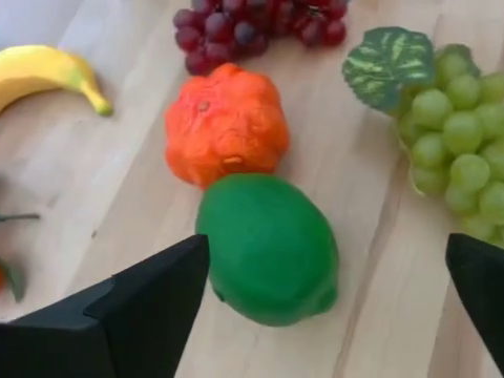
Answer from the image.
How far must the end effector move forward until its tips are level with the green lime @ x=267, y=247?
4.4 cm
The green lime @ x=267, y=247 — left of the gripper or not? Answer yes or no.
yes
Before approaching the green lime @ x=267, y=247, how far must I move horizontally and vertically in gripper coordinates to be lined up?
left: 2.3 cm; down: 2.3 cm
